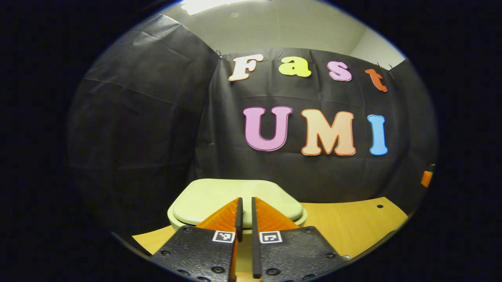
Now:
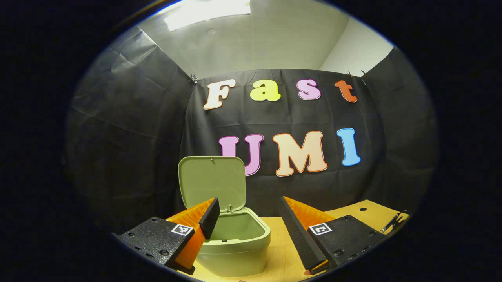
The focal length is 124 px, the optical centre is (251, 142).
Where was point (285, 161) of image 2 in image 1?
[313, 138]
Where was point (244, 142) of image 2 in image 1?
[271, 114]
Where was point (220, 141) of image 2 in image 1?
[244, 111]
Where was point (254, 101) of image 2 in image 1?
[283, 75]
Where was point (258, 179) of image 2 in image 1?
[281, 156]
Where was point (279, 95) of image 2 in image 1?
[309, 72]
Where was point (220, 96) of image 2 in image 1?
[247, 69]
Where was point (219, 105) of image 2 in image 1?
[246, 77]
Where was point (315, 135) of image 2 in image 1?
[346, 116]
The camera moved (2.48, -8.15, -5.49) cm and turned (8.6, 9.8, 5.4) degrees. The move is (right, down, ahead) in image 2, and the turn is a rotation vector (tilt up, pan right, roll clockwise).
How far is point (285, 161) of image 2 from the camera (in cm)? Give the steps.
Same point in image 1: (313, 138)
Lens distortion: too large to triangulate
Depth by eye ~ 73.6 cm
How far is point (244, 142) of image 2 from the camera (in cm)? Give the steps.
Same point in image 1: (271, 114)
Lens distortion: small
With the camera's turn undone = (271, 114) rotated by (-8.6, -9.8, -5.4) degrees = (248, 133)
Shift in y = 133 - 142 = -9 px, too small to triangulate
Depth by eye ~ 80.3 cm
